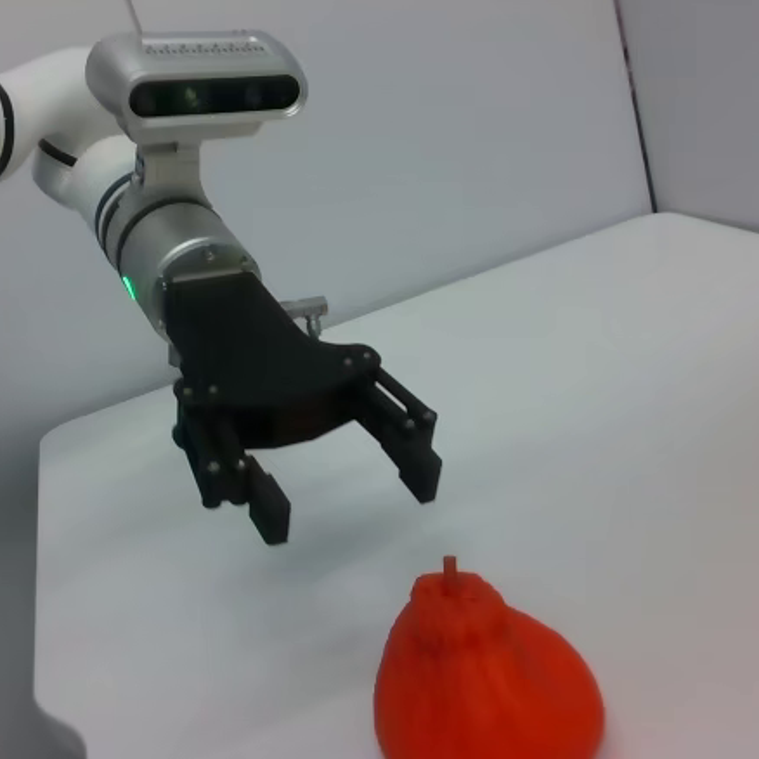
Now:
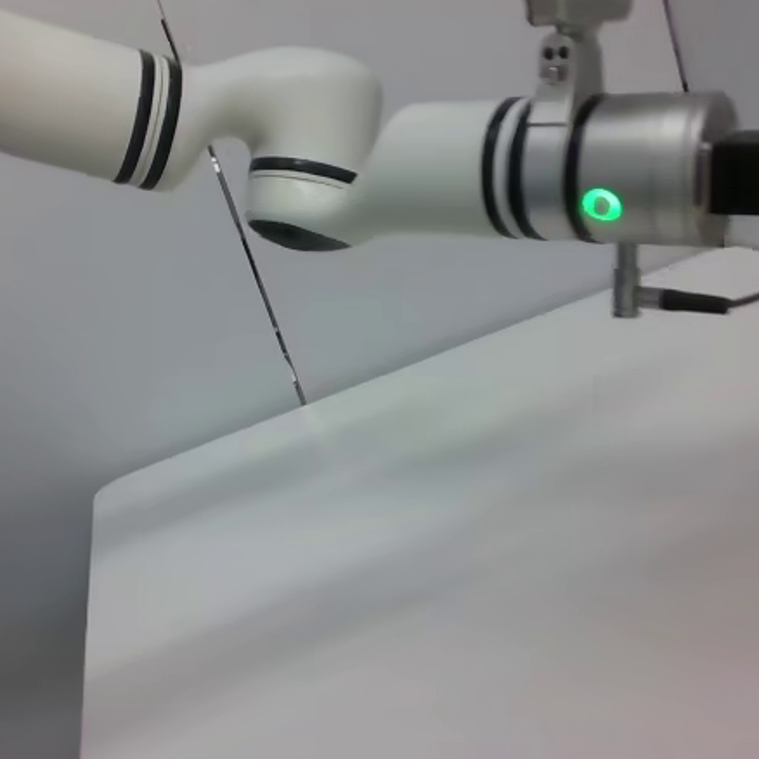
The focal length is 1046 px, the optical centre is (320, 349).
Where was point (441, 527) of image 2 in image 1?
[383, 474]
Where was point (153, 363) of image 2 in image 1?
[101, 311]
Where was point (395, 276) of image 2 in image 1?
[342, 232]
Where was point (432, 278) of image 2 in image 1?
[378, 234]
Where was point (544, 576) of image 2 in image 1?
[481, 519]
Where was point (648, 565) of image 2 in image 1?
[578, 509]
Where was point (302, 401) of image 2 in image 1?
hidden
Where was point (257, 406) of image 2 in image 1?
hidden
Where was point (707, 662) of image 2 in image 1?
[630, 597]
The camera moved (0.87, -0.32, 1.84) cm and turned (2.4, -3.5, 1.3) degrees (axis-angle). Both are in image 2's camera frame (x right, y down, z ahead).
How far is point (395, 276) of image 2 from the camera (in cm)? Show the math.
In image 1: (342, 232)
Lens distortion: small
Corrected for the turn = (342, 232) rotated by (-2.4, 3.5, -1.3) degrees = (404, 275)
Shift in x = 404 - 395 = 9 px, too small to triangulate
Depth by eye ≈ 89.0 cm
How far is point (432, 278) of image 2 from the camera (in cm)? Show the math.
In image 1: (378, 234)
Lens distortion: small
Corrected for the turn = (378, 234) rotated by (-2.4, 3.5, -1.3) degrees = (440, 276)
Shift in x = 440 - 432 = 8 px, too small to triangulate
Depth by eye ≈ 89.6 cm
